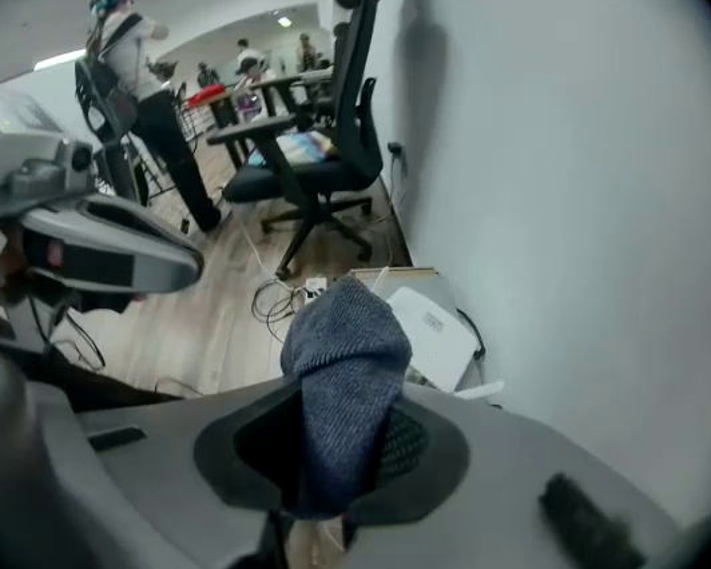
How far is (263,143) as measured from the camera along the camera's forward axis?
1.402ft

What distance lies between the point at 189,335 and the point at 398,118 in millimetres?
1361

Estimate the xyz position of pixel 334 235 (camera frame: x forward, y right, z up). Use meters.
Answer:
(1.068, -0.110, 0.265)

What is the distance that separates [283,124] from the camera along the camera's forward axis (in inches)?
15.23

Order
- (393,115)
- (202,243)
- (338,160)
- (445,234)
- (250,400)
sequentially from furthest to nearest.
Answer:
(202,243) > (393,115) > (338,160) > (445,234) > (250,400)

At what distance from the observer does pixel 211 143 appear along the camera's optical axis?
14.66 inches

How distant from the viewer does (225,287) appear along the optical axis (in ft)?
2.945

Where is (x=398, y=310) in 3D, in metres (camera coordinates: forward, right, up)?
(0.349, 0.076, -0.045)

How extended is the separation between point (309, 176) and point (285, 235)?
0.570 metres

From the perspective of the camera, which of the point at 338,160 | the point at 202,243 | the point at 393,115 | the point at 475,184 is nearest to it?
the point at 475,184

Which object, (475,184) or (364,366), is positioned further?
(475,184)

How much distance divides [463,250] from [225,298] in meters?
0.990

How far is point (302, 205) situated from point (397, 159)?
0.547 m

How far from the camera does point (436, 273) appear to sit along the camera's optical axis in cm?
52.3

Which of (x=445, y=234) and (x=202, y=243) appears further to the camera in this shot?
(x=202, y=243)

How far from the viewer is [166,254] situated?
3.10 inches

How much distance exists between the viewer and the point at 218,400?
6.1cm

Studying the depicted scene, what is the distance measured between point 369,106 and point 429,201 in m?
0.400

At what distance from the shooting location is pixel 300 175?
1.917 ft

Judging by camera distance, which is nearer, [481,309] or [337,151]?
[481,309]

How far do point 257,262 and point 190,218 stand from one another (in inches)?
37.30

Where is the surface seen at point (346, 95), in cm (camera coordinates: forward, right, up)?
(41.3, -1.2, 50.0)

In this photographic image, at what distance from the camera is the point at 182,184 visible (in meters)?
0.864
